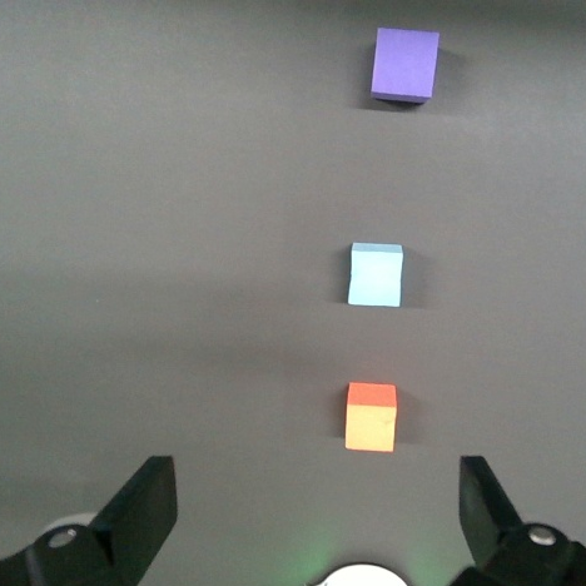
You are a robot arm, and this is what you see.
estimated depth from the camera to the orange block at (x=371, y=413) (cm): 59
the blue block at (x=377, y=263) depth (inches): 21
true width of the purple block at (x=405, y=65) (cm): 6
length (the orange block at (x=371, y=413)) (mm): 84
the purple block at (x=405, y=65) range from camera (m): 0.48
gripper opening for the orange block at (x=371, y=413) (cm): 6
